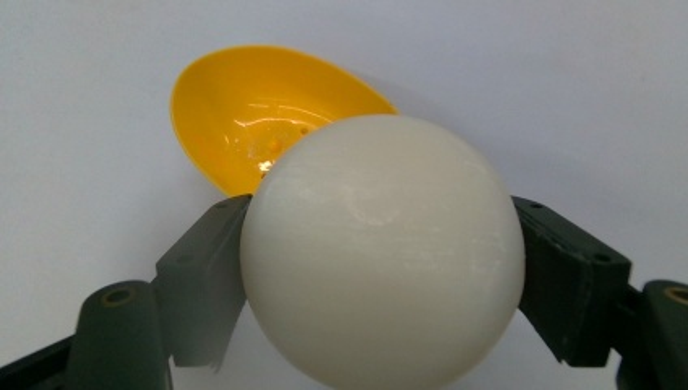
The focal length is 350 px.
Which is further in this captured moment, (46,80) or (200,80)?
(46,80)

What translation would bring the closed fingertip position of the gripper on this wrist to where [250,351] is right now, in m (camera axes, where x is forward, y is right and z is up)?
(0.065, -0.055, -0.073)

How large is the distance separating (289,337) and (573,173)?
0.186 m

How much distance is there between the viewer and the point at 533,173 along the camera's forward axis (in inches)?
7.66

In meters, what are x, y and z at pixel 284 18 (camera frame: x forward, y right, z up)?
(0.246, -0.041, 0.123)

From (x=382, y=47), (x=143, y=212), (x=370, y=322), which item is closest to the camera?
(x=370, y=322)

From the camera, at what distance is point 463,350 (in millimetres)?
71

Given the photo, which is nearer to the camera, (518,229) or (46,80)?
(518,229)

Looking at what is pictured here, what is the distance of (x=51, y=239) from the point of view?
8.17 inches

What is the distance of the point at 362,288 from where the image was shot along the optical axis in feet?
0.231

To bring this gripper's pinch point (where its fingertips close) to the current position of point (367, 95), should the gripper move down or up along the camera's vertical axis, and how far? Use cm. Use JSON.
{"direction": "up", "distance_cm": 5.3}

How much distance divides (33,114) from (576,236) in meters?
0.315

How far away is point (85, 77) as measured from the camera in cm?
24.6

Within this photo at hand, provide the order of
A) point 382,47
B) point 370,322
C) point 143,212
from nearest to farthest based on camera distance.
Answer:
point 370,322 < point 143,212 < point 382,47

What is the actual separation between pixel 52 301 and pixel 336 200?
0.209 metres

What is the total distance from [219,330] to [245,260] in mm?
16

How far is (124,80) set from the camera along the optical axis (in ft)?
0.793

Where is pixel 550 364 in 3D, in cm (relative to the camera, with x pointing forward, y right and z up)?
(16.3, 9.6, -7.9)

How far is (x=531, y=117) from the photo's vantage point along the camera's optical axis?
0.205m

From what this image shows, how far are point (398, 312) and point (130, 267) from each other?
7.24 inches

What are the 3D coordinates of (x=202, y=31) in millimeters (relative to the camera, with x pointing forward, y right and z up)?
(250, -101, 116)

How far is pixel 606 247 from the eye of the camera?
0.070 metres

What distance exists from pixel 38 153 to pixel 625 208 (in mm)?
352

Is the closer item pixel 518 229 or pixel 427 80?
pixel 518 229

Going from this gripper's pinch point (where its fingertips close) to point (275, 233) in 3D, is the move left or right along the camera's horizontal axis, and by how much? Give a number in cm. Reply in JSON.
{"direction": "left", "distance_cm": 2.4}

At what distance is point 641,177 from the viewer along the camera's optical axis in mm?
188

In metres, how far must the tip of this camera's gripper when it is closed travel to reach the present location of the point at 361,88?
0.076
